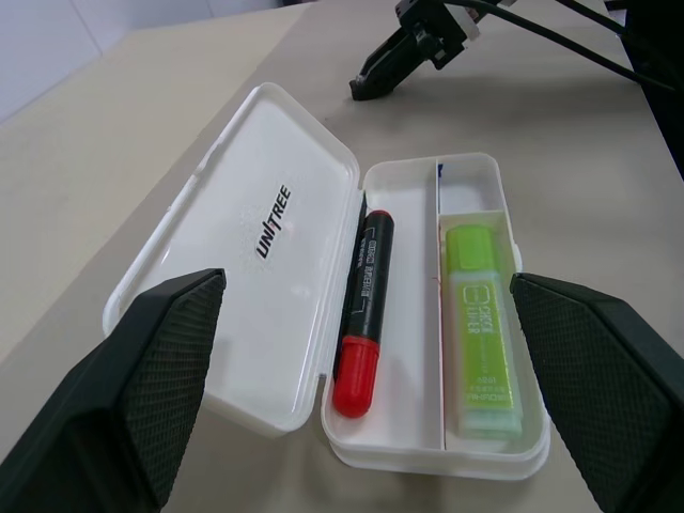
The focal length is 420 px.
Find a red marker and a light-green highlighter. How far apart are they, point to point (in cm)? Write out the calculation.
Red marker: pixel (363, 321), depth ≈ 20.5 cm
Light-green highlighter: pixel (479, 331), depth ≈ 19.8 cm
Difference across the image ≈ 5.4 cm
Depth difference = 20.5 - 19.8 = 0.7 cm
Total distance = √(difference across the image² + depth difference²) = √(5.4² + 0.7²) = 5.4 cm
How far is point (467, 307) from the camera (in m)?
0.210
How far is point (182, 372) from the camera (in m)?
0.075
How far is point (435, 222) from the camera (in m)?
0.264
